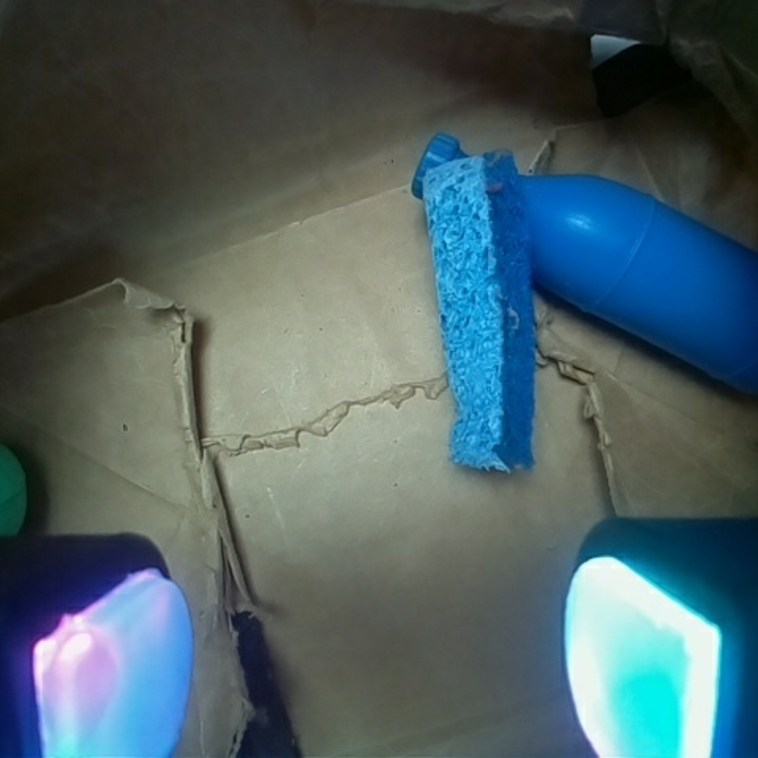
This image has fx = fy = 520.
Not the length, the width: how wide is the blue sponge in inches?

Roughly 0.8 inches.

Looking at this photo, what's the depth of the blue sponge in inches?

Roughly 4.2 inches.

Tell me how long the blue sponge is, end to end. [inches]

Roughly 2.8 inches.

